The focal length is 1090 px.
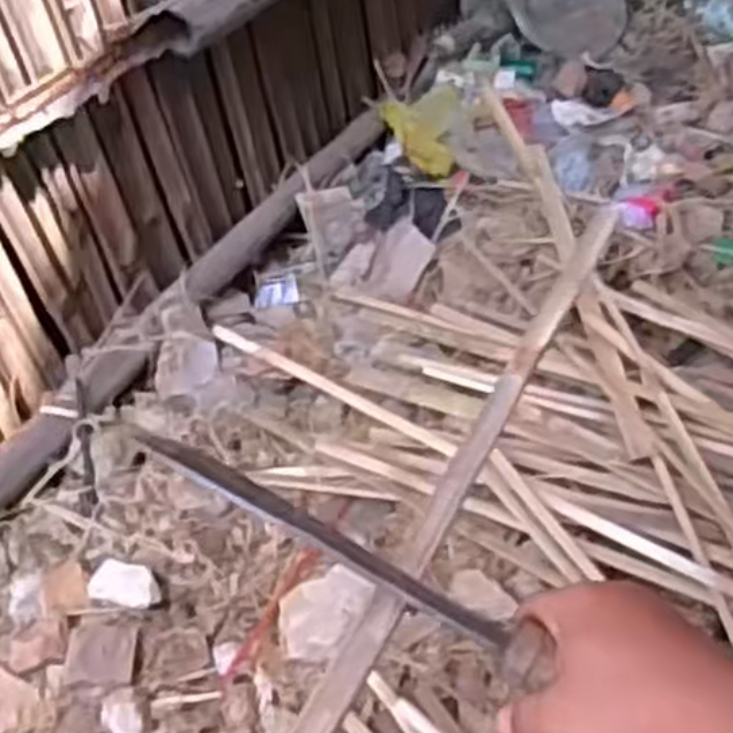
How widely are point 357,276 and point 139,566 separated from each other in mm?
448

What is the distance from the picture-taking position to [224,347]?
1237 millimetres

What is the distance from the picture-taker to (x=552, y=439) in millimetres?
1058

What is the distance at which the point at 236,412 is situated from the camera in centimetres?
118.3

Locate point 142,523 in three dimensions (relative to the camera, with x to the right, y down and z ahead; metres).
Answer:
(-0.211, 0.147, 1.072)

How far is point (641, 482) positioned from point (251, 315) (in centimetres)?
53.2

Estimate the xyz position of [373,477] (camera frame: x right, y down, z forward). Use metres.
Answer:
(0.008, 0.108, 1.086)

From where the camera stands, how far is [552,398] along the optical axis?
1098 millimetres

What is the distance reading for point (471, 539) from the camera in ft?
3.416

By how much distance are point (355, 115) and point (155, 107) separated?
0.410 metres

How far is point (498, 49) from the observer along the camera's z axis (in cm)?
159.2

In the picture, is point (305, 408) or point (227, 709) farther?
point (305, 408)

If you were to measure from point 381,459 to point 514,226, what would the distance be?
39.6cm

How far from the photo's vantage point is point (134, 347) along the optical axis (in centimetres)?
118.4

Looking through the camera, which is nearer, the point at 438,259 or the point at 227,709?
the point at 227,709

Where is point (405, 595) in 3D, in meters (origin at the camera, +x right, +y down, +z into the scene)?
(0.020, 0.109, 0.534)

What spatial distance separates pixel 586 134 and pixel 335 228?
1.196 feet

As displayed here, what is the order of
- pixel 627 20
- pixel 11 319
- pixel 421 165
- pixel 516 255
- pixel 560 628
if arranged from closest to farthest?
pixel 560 628 < pixel 11 319 < pixel 516 255 < pixel 421 165 < pixel 627 20

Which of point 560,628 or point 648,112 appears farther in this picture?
point 648,112

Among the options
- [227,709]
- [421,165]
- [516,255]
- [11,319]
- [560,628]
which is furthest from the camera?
[421,165]

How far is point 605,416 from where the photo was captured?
41.64 inches

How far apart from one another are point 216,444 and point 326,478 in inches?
5.45

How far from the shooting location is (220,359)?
4.035ft
